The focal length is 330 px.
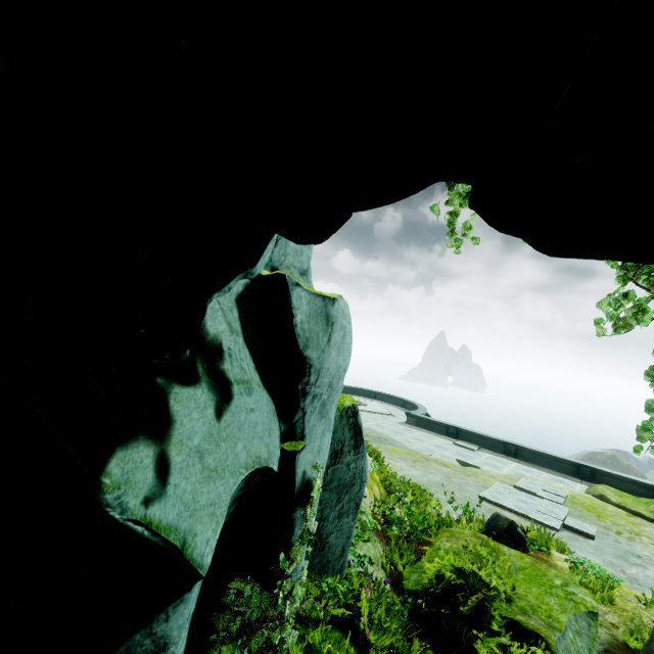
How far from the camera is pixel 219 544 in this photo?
318cm

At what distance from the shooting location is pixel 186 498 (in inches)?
88.1

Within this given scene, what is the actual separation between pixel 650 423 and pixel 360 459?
3.79 m

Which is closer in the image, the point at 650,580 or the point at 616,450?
the point at 650,580

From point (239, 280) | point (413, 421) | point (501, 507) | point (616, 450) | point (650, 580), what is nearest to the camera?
point (239, 280)

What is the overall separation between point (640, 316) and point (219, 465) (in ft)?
16.0

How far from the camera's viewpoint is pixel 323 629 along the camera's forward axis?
3885mm

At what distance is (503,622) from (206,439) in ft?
16.8

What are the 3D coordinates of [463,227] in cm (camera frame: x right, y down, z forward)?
(183, -133, 438)

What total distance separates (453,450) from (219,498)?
20.3 metres

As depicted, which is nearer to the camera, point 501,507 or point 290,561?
point 290,561

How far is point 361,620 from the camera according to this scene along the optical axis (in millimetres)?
4348

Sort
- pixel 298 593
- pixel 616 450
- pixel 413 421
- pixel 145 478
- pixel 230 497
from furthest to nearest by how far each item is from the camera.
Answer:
pixel 616 450 > pixel 413 421 > pixel 298 593 > pixel 230 497 > pixel 145 478

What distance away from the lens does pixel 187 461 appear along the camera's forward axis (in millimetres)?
2324

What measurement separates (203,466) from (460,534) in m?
6.41

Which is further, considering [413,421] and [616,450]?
[616,450]

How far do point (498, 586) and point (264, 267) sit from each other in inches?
229

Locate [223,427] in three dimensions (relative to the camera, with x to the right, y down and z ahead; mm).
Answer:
(-872, 846, 2748)

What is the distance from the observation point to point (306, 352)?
3701 millimetres

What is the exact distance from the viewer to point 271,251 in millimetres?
4121

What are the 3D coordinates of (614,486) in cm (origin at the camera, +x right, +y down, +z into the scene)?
(1511, 840, 1717)

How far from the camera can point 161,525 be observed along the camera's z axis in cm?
200

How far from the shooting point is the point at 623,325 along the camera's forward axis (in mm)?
3959
